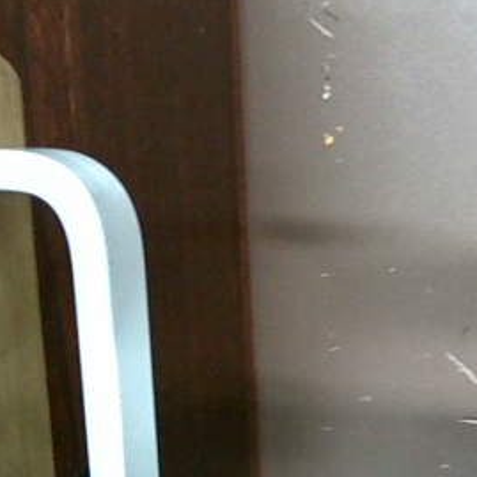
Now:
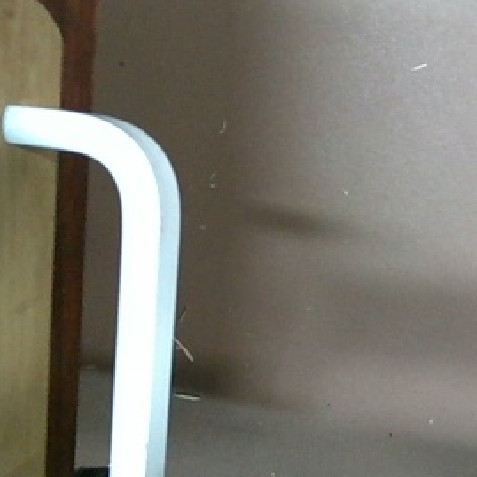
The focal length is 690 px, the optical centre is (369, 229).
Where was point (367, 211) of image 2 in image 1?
out of view
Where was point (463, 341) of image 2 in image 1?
out of view
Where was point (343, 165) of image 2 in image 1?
out of view
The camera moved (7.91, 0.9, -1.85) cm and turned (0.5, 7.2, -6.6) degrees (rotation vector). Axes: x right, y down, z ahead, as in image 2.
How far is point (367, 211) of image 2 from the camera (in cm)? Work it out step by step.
In image 1: out of view, so can't triangulate
Estimated depth ≈ 27.3 cm
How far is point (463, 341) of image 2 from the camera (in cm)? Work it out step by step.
In image 1: out of view, so can't triangulate
Estimated depth ≈ 27.4 cm
